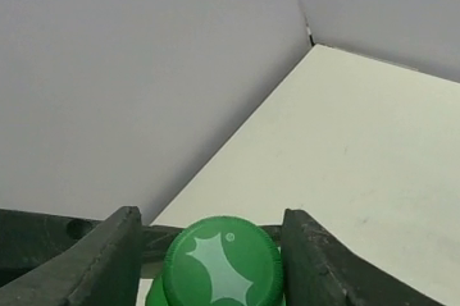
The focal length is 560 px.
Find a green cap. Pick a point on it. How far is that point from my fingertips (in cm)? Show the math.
Where the fingertips would meet: at (208, 214), depth: about 14.9 cm
Green cap: at (222, 274), depth: about 13.0 cm
Forward = object depth - fingertip depth = 13.0 - 14.9 = -1.9 cm
Right of the fingertips: about 0.4 cm
Down from the fingertips: about 1.2 cm
Straight-line distance = sqrt(forward^2 + right^2 + down^2) = sqrt((-1.9)^2 + 0.4^2 + 1.2^2) = 2.3 cm
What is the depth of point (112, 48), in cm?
74.0
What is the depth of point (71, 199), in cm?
77.7
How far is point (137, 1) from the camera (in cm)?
74.3
